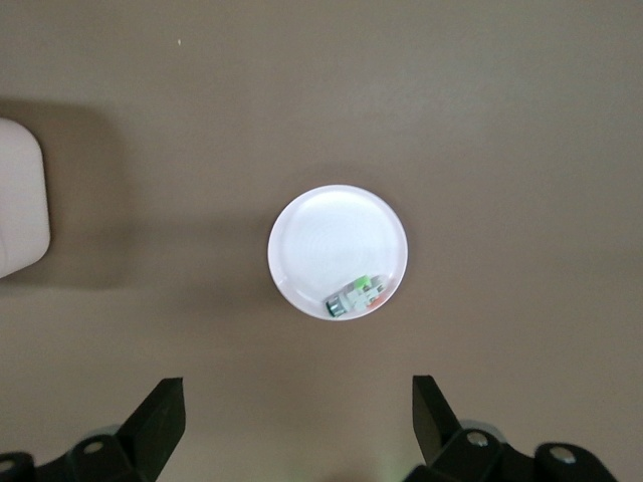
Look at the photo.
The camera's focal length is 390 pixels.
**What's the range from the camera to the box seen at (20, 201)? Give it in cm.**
About 46.9 centimetres.

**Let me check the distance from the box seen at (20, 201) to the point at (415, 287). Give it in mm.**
About 514 millimetres.

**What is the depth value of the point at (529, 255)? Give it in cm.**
About 52.1 centimetres.

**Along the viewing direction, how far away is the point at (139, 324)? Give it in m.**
About 0.570 metres.

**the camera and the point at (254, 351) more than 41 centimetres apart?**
Yes.

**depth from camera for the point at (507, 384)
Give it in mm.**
About 564 millimetres.

